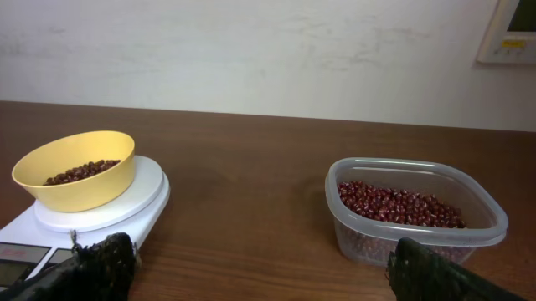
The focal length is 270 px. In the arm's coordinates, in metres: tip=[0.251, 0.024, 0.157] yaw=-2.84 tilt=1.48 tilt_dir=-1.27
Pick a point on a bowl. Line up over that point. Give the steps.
Bowl: pixel (79, 196)
Going straight down, the gripper lands: below the image
Offset right in the image ~ -0.190 m
Offset up in the image ~ 0.148 m
Image right, in the arm's axes = (cos(yaw), sin(yaw)) = (cos(-2.84), sin(-2.84)) = (-0.955, -0.297)
Image up, in the arm's axes = (-sin(yaw), cos(yaw)) = (0.297, -0.955)
Move = offset right * image right + offset up * image up = -0.190 * (-0.955, -0.297) + 0.148 * (0.297, -0.955) = (0.225, -0.085) m
New position = tip + move = (0.251, 0.024) + (0.225, -0.085) = (0.476, -0.061) m
Length of the move = sqrt(0.225**2 + (-0.085)**2) = 0.241 m
Lined up to begin with (within 0.02 m)? 0.241 >= 0.02, so no
